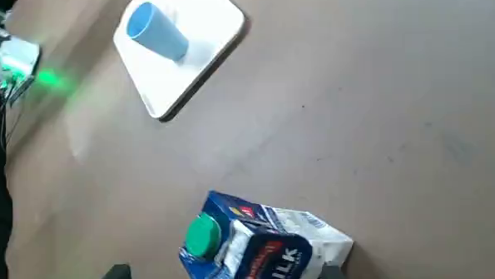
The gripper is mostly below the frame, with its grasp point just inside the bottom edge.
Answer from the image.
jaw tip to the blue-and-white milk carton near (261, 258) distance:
9 cm
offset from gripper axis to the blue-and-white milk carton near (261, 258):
right 2 cm, then down 3 cm
